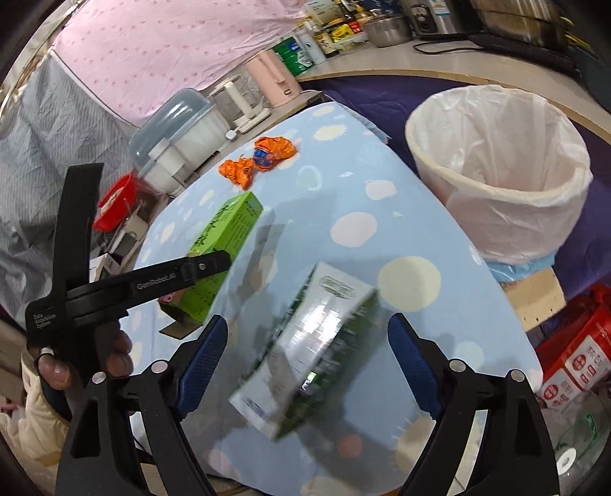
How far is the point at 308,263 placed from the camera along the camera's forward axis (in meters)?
0.24

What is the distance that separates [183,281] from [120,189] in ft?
2.99

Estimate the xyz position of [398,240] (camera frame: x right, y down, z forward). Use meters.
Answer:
(0.085, -0.015, 0.208)

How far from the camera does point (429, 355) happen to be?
0.07 meters

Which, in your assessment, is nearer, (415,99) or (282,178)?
(282,178)

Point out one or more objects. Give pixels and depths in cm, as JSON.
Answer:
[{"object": "green-and-white milk carton", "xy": [309, 355], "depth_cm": 13.4}, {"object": "white-lined bin", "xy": [497, 168], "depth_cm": 29.5}]

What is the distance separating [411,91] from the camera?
18.21 inches

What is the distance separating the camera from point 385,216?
0.23 meters

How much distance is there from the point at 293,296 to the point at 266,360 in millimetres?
91

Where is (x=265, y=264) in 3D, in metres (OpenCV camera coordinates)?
(-0.048, 0.009, 0.272)

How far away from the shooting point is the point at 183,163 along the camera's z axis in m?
0.69

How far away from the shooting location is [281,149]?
0.38m

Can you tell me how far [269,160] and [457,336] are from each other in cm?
37.0

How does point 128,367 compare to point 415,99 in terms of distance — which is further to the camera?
point 415,99

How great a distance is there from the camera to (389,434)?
12.2cm

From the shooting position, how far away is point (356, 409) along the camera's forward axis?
144mm

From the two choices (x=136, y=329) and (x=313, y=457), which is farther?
(x=136, y=329)

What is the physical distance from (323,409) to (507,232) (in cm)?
22.7
